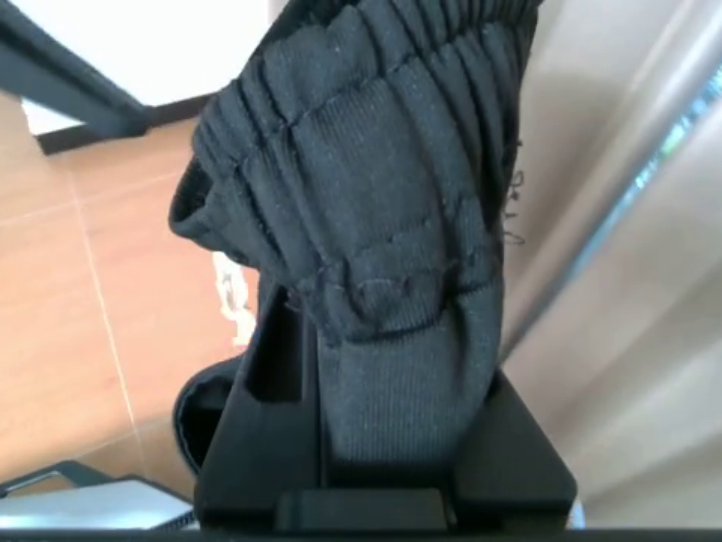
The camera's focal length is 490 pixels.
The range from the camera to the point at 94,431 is 111.4 centimetres.
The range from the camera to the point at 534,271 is 92.1 centimetres.
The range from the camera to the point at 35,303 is 127.3 centimetres.
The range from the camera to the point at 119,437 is 111.9 centimetres.
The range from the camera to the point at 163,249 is 145.4 centimetres.
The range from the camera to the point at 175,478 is 108.9 centimetres.
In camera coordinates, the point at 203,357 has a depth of 126.6 centimetres.
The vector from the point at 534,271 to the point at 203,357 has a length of 84.4 centimetres.
